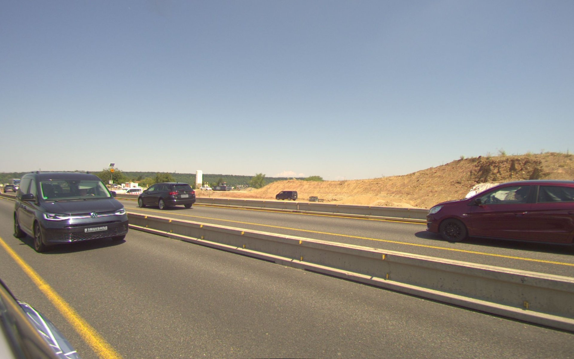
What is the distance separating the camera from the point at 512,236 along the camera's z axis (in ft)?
21.4

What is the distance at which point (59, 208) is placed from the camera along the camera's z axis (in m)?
7.48

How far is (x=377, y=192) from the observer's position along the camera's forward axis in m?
53.1

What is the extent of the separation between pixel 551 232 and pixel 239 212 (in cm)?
1174

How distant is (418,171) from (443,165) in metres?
4.28

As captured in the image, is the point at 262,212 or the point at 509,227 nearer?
the point at 509,227

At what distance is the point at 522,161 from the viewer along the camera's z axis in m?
33.2

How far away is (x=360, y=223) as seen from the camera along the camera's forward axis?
34.6ft

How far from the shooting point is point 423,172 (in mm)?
49350

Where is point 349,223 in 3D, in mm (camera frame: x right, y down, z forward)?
(2350, 1525, 10409)

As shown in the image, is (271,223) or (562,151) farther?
(562,151)

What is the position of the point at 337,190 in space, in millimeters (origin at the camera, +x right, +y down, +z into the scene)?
(11536, 2454, 62538)

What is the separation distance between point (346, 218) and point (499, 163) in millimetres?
33165

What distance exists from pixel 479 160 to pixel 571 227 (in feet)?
133

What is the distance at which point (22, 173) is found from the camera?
30.0 ft

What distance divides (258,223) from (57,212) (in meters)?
5.79

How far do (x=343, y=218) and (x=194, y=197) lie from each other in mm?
8383

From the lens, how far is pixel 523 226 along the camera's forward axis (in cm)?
628

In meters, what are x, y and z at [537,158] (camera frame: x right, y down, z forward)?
(27.52, -2.11, 32.18)

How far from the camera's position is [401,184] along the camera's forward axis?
51.0 meters

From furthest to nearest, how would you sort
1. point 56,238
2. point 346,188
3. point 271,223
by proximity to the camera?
1. point 346,188
2. point 271,223
3. point 56,238

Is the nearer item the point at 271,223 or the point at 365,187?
the point at 271,223

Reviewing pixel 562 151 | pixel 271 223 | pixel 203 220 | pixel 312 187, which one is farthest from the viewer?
pixel 312 187
